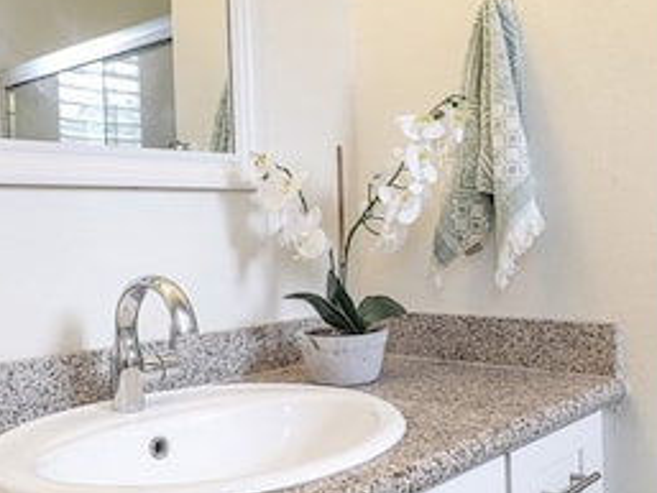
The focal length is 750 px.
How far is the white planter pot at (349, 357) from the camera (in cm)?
110.9
